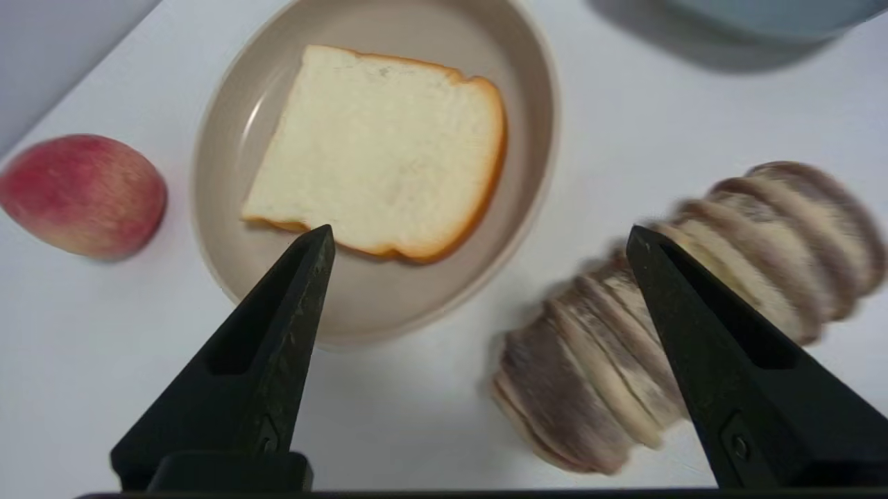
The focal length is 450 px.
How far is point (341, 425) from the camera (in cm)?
23.3
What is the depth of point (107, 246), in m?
0.276
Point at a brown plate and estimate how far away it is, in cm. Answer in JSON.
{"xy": [470, 35], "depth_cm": 25.2}
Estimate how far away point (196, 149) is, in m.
0.263
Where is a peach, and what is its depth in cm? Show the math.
Location: (81, 186)
Opposite edges: (59, 248), (105, 137)
Apparent size = √((105 − 59)² + (248 − 137)²) = 120 px
Physical size ≈ 7.2 cm
Depth = focal length × physical size ÷ apparent size = 450 × 7.2 ÷ 120 = 27.0 cm
